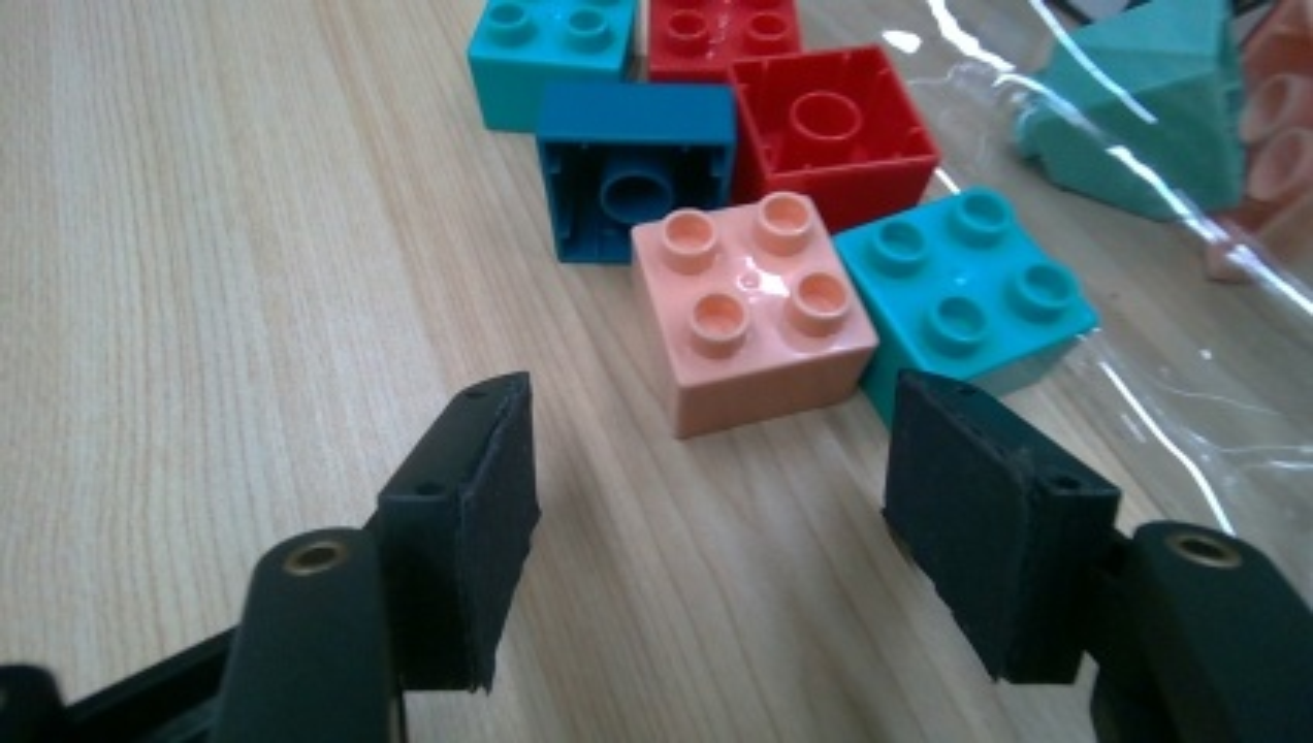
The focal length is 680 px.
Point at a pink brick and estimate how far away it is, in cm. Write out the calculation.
Pixel: (750, 301)
Opposite edges: (731, 208), (780, 413)
Apparent size = √((780 − 731)² + (413 − 208)²) = 211 px
Actual size ≈ 3.5 cm
Distance = focal length × actual size / apparent size = 680 × 3.5 / 211 = 11.3 cm
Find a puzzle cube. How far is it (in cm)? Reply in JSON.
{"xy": [973, 301], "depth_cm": 10.2}
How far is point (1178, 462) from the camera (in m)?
0.113
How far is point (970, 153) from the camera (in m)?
0.146
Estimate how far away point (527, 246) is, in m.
0.134
